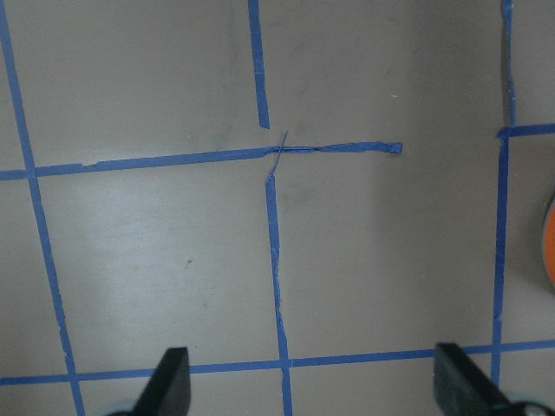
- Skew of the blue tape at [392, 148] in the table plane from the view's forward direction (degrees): 81 degrees
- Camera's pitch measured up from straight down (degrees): 13 degrees
